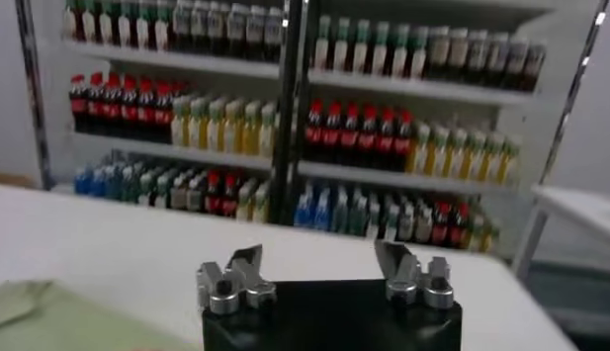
The distance from the camera to the spot at pixel (221, 196) is 4.6 ft.
From the viewpoint of this photo, the spot at pixel (518, 342) is 1.3 ft away.
The distance from the camera to the spot at pixel (466, 135) is 4.2 ft.
The scene depth at the spot at pixel (377, 53) is 4.1 ft.
As far as I can tell, the spot at pixel (37, 233) is 1.7 ft from the camera.
The camera is separated from the spot at pixel (97, 65) by 5.6 ft.
From the lens, the spot at pixel (130, 226) is about 1.9 ft away.
